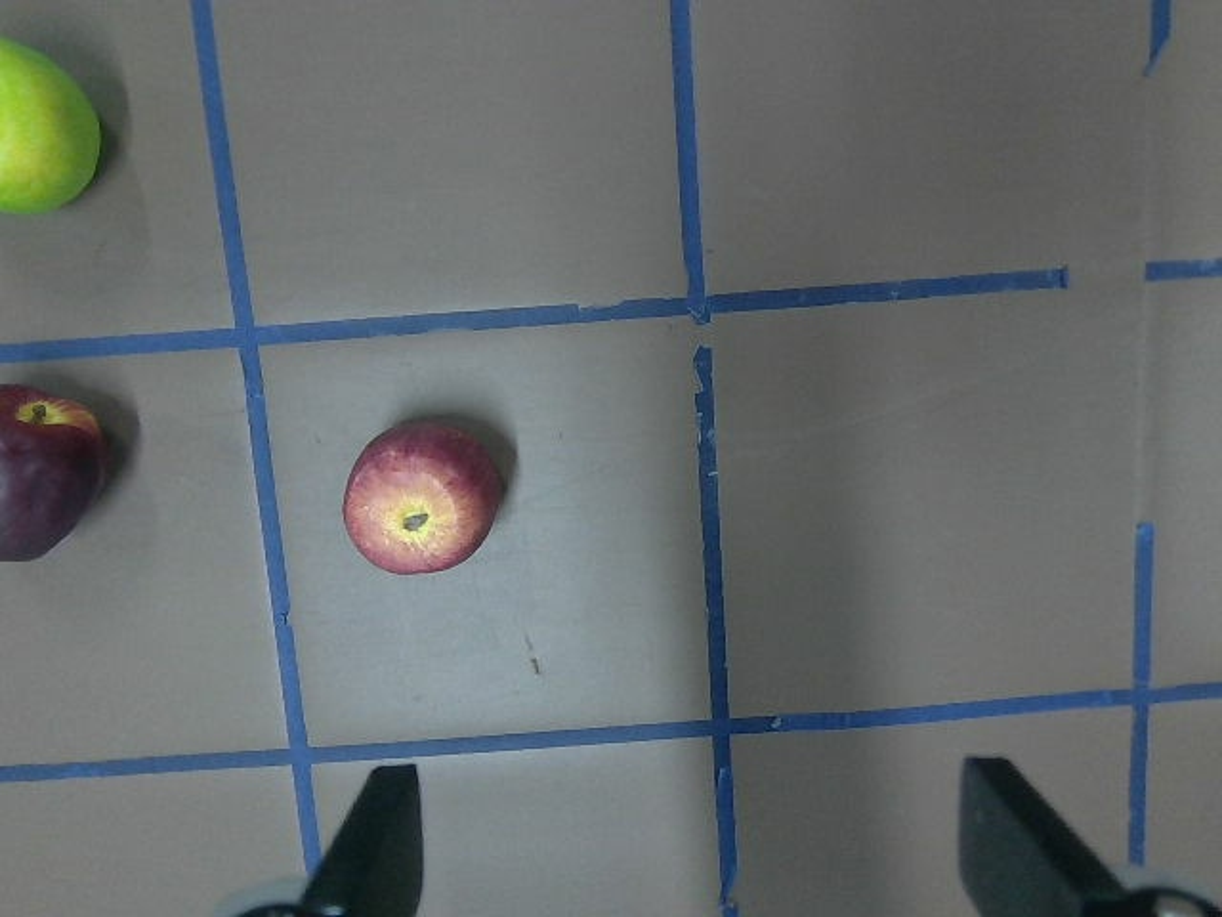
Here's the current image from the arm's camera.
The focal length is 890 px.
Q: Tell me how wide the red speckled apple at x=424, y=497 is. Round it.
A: roughly 3 inches
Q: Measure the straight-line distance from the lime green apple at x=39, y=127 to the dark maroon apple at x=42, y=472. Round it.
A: 6 inches
